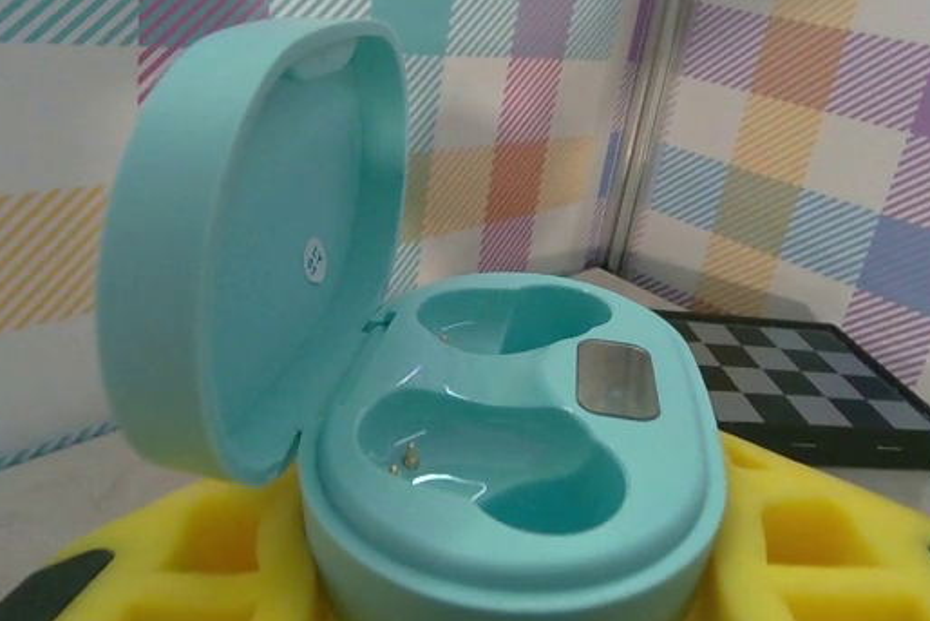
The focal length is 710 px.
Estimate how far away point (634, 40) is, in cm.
86.2
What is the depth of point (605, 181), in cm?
91.9
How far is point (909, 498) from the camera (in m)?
0.555
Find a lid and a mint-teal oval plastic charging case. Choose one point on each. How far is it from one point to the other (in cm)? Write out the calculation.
Lid: at (254, 212), depth ≈ 7.1 cm
Mint-teal oval plastic charging case: at (498, 437), depth ≈ 7.0 cm
Difference across the image ≈ 3.3 cm
Depth difference = 7.1 − 7.0 = 0.1 cm
Distance = √(difference across the image² + depth difference²) = √(3.3² + 0.1²) = 3.3 cm
